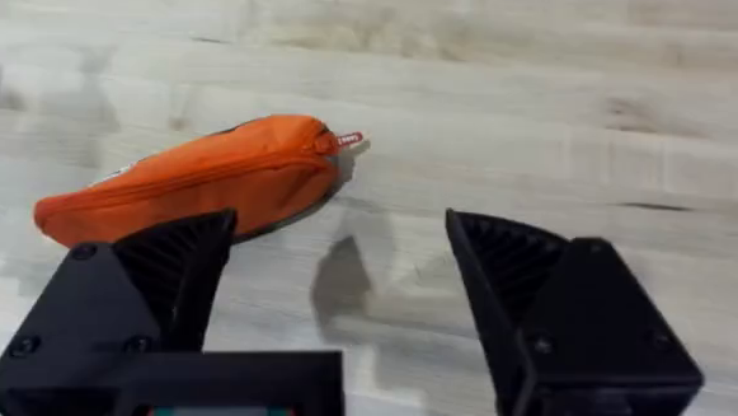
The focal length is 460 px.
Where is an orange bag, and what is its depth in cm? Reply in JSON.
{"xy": [257, 168], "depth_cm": 32.8}
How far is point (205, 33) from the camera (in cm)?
44.0
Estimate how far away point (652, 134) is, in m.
0.370
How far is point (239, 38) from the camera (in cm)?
43.5
